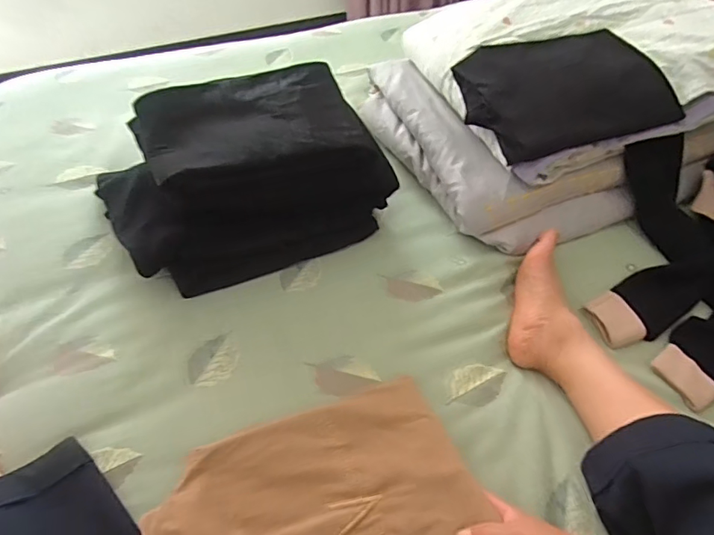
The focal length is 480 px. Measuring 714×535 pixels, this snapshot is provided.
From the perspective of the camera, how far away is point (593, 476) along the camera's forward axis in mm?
558

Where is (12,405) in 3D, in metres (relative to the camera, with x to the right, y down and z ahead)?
(-0.438, 0.176, 0.608)

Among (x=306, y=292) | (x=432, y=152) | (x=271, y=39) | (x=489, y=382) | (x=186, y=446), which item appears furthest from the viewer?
(x=271, y=39)

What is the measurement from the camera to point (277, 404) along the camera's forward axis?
0.63 meters

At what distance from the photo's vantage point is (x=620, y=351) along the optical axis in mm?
697

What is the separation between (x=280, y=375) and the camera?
647 millimetres

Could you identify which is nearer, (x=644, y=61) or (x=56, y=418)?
(x=56, y=418)

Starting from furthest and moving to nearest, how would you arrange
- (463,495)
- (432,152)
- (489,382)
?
(432,152), (489,382), (463,495)

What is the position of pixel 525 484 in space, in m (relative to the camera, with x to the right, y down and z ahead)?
(0.199, 0.256, 0.564)

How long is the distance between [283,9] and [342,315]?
1.98 meters

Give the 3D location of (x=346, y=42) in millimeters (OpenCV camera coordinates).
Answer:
(-27, -581, 1232)

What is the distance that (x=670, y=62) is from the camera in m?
0.79

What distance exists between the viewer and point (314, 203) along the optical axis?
807 mm

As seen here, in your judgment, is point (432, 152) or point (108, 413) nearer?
point (108, 413)

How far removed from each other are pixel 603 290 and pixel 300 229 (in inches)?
19.24

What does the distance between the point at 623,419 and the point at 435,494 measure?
255 millimetres

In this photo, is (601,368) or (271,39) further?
(271,39)

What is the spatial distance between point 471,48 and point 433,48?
10.6 centimetres

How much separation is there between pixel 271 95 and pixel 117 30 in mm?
2046

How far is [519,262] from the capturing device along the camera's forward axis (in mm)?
763

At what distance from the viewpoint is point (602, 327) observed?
703 mm

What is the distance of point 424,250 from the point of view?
0.78 m

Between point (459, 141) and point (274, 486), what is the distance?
634mm
